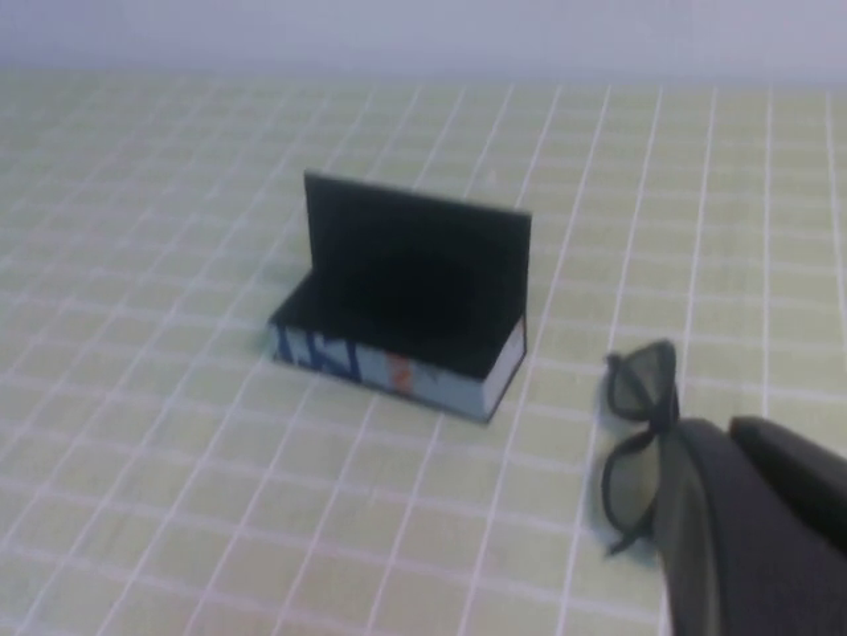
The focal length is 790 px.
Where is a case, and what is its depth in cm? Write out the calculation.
Position in the image: (410, 286)
Edge pixels: (310, 270), (525, 324)
Size in the image = √((525 - 310)² + (324 - 270)²) = 222 px
True size ≈ 15.8 cm
Distance from the camera = focal length × true size / size in the image = 790 × 15.8 / 222 = 56.2 cm
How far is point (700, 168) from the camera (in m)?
0.65
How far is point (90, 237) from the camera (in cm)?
66.2
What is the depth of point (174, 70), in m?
0.90
